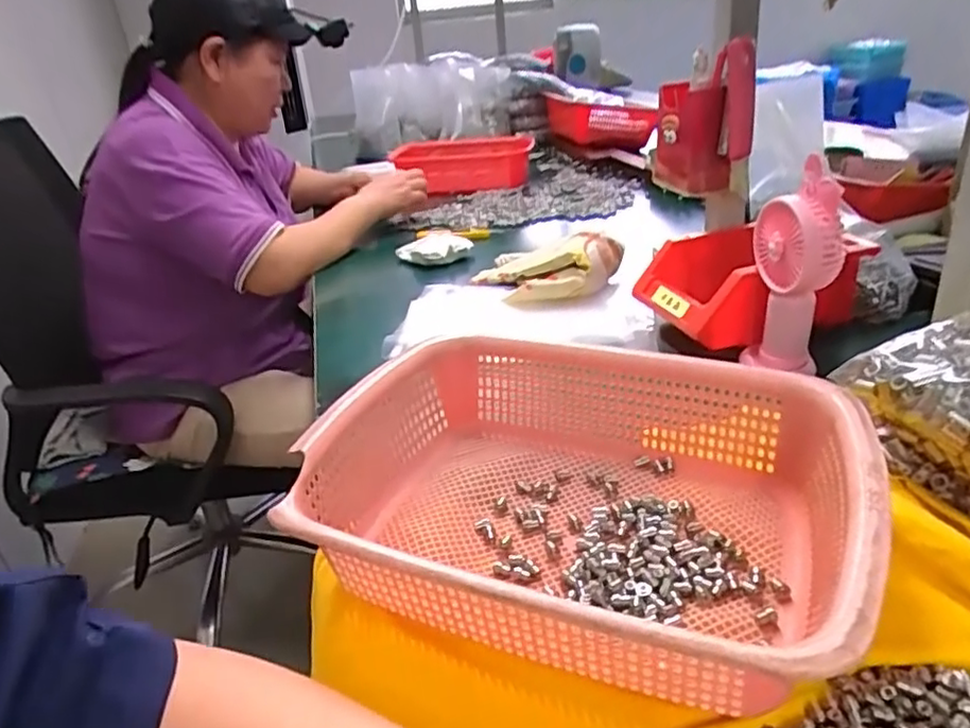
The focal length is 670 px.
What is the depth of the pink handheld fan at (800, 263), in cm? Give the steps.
Edges: (810, 154), (787, 371)
Physical size ≈ 17.5 cm
Size in the image = √((810 − 787)² + (371 − 154)²) = 218 px
Depth = focal length × physical size / size in the image = 670 × 17.5 / 218 = 53.8 cm
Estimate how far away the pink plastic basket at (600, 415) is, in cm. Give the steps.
Edges: (299, 439), (885, 583)
Physical size ≈ 34.2 cm
Size in the image = √((885 − 299)² + (583 − 439)²) = 603 px
Depth = focal length × physical size / size in the image = 670 × 34.2 / 603 = 38.0 cm
